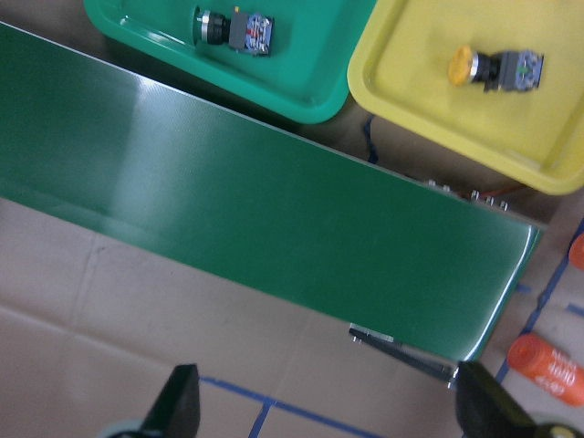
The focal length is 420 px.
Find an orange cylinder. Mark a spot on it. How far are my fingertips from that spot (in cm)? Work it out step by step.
Where the fingertips would meet: at (325, 374), depth ≈ 16.0 cm
Orange cylinder: at (532, 356), depth ≈ 45.9 cm
Forward = object depth - fingertip depth = 45.9 - 16.0 = 29.9 cm
Right of the fingertips ≈ 24.6 cm
Down from the fingertips ≈ 9.3 cm
Straight-line distance = √(forward² + right² + down²) = √(29.9² + 24.6² + 9.3²) = 39.8 cm
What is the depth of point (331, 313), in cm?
40.3
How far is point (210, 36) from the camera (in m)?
0.392
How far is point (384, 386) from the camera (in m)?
0.497
